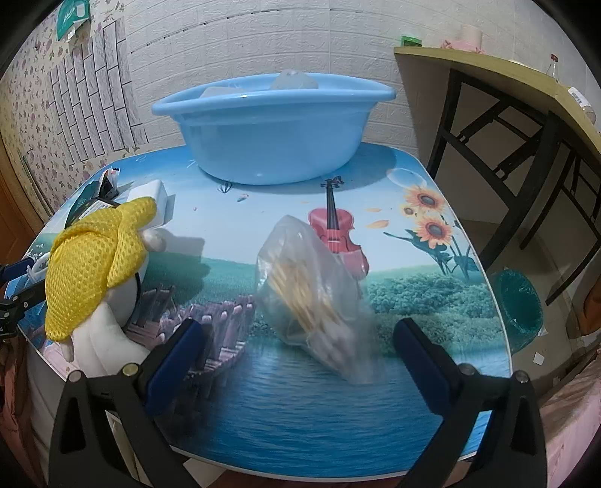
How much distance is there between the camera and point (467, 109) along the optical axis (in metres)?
0.501

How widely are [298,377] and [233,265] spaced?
0.268 feet

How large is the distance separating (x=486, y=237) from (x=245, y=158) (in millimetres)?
1194

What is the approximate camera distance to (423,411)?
0.081 meters

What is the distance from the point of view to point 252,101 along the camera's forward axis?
11.3cm

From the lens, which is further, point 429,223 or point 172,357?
point 429,223

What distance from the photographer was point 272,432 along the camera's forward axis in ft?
0.263

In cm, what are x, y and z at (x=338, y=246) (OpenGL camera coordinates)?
(2.8, 0.5, -15.9)

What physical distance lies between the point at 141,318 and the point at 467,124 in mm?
947

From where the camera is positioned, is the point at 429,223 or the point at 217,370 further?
the point at 429,223

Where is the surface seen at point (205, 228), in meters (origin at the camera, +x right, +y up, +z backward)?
(-0.074, 0.020, -0.174)

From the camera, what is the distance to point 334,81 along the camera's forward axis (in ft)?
0.838

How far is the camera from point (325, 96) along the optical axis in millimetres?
117

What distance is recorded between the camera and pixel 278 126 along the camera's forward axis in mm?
145

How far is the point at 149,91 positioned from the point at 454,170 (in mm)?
1199

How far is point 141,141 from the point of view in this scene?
0.691m

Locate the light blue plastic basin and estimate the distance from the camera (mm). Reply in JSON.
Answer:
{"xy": [271, 127], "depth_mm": 145}

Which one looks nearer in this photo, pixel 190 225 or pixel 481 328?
pixel 481 328
